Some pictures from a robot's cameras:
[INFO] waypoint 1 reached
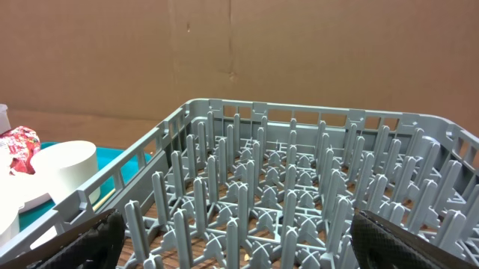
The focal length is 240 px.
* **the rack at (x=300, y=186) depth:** 15.3 in
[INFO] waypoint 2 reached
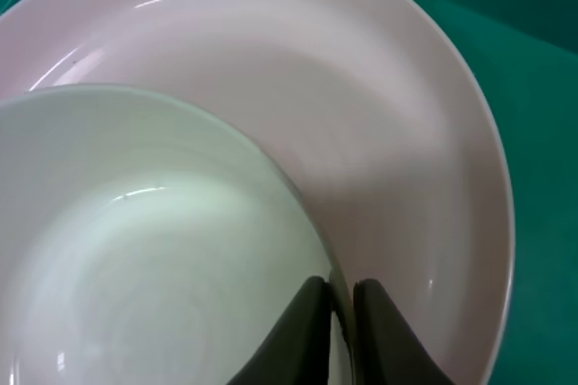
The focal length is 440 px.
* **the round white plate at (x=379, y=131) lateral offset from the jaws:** 0.5 in to the right
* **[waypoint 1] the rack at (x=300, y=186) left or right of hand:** right
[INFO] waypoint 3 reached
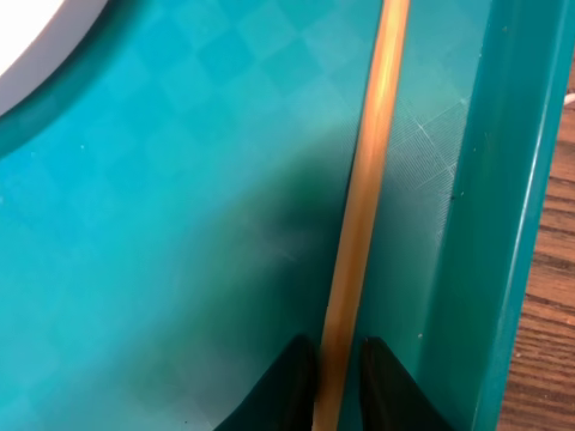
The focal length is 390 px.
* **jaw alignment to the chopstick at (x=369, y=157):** 0.3 in to the right, 1.7 in up
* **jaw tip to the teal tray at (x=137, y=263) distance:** 2.3 in
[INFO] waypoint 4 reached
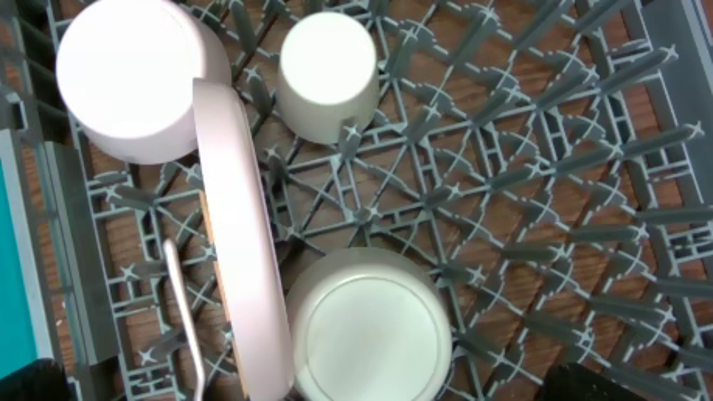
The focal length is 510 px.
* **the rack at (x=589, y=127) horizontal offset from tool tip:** 8.3 in to the right
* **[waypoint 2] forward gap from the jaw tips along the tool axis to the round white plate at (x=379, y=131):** 2.2 in
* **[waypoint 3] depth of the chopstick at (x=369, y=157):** 3.9 in
